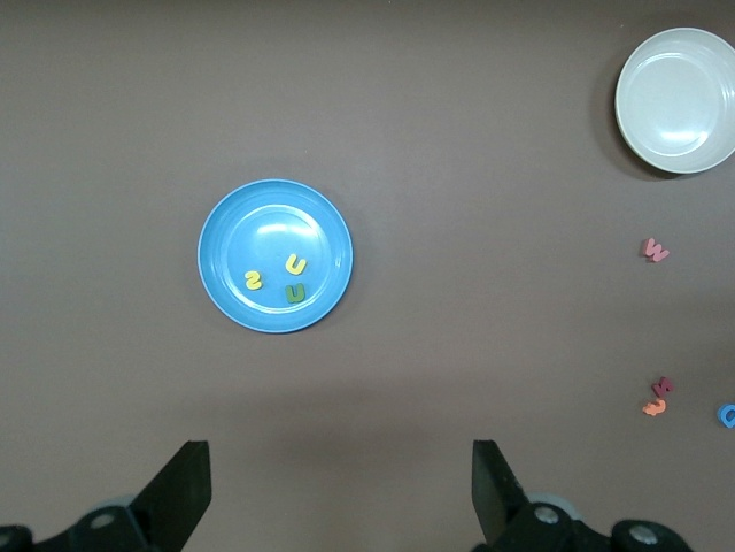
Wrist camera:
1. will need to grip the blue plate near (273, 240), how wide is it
20 centimeters.
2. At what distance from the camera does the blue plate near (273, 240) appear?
59 centimeters.
